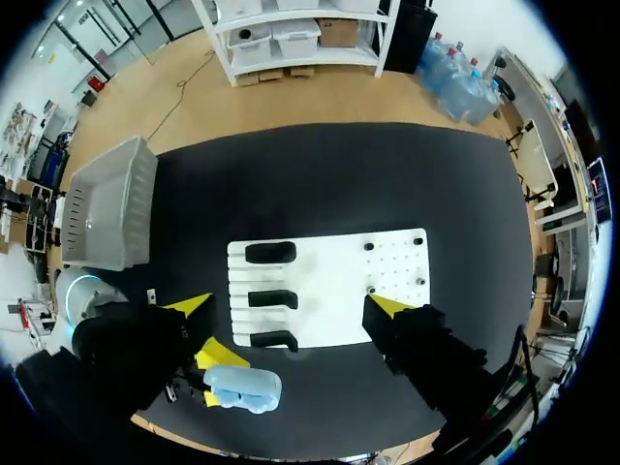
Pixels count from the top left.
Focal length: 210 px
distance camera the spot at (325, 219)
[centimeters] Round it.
29 centimeters
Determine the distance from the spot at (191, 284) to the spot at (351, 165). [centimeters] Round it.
31 centimeters
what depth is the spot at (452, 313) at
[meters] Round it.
0.24 meters
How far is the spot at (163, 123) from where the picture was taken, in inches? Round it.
51 inches
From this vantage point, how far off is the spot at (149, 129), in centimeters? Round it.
130 centimeters
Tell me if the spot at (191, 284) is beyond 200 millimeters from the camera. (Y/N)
Y
